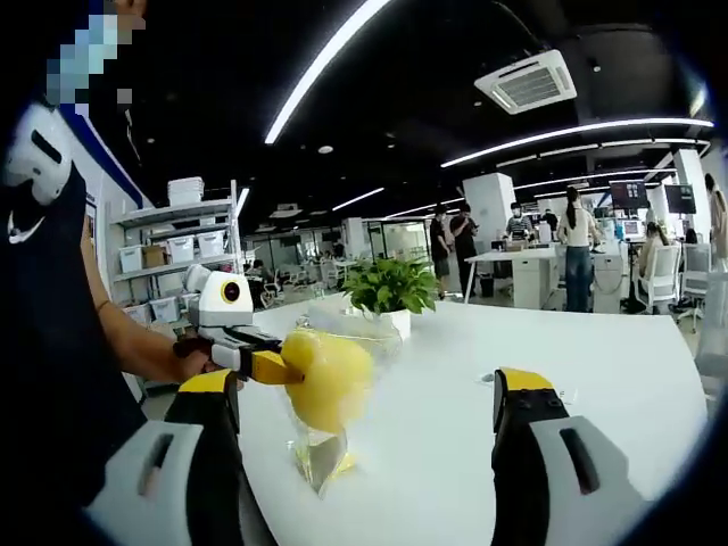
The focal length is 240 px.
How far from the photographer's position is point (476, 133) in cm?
303.2

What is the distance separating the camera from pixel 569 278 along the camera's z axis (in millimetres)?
1873

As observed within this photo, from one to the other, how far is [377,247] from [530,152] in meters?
4.260

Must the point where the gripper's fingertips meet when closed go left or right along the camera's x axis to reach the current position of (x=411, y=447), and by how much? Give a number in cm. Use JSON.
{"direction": "right", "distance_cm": 7.6}

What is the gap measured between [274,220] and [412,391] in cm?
598.4

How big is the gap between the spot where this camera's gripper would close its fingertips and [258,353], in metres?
0.120

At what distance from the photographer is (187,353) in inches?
8.11

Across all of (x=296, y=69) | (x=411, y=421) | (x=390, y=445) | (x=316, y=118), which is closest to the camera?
(x=390, y=445)

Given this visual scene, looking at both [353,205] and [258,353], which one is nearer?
[258,353]

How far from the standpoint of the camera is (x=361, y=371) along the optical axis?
0.153 metres

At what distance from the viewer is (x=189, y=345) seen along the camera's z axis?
0.206 meters

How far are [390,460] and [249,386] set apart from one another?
20.38 inches

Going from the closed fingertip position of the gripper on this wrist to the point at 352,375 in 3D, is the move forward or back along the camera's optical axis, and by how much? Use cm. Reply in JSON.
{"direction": "forward", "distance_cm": 2.3}

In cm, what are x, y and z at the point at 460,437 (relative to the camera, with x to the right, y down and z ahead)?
(18.6, 33.2, 36.2)

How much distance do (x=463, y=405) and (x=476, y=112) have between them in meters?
3.341

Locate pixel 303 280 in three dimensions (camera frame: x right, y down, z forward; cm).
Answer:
(-161.2, 28.5, 604.5)

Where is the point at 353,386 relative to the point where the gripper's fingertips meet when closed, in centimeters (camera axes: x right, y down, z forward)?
(-2.0, 2.4, 2.2)

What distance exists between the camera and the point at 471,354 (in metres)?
0.691

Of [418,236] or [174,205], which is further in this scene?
[418,236]

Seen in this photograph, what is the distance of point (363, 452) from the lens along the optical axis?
0.364 m

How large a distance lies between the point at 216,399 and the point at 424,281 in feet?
2.815

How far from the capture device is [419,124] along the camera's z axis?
113.56 inches

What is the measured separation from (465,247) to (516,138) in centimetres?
206.1

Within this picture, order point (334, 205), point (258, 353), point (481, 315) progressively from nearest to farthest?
point (258, 353), point (481, 315), point (334, 205)

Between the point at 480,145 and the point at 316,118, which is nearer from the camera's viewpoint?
the point at 316,118

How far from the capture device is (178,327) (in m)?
1.722

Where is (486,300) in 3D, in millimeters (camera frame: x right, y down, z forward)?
(1992, 522, 3601)
